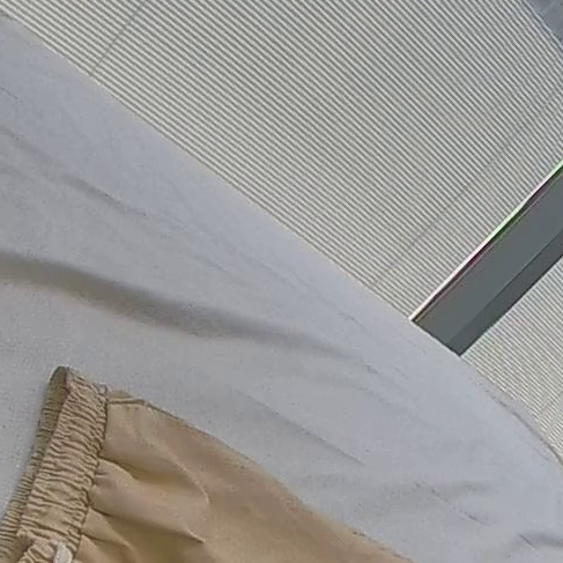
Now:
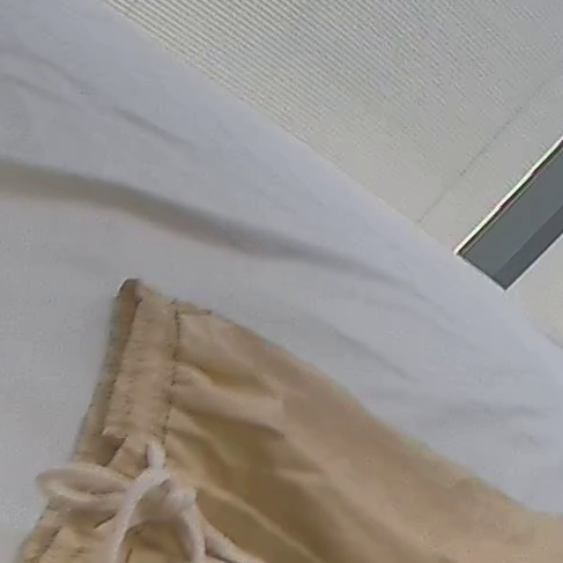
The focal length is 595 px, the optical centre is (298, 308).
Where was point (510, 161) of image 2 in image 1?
[471, 225]
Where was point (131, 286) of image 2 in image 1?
[62, 374]
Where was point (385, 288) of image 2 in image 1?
[335, 360]
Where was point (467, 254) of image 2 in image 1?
[423, 321]
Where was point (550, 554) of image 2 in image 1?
out of view
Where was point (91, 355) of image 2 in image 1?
[14, 450]
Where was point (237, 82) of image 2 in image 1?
[201, 140]
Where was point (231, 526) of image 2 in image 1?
out of view
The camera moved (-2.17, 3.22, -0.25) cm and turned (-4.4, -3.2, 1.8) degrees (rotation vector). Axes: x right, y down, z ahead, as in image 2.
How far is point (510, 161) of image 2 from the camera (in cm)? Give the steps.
In image 1: (471, 225)
Lens distortion: too large to triangulate
Depth by eye ≈ 140.2 cm
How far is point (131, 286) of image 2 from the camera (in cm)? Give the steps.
In image 1: (62, 374)
Lens distortion: too large to triangulate
Depth by eye ≈ 36.4 cm
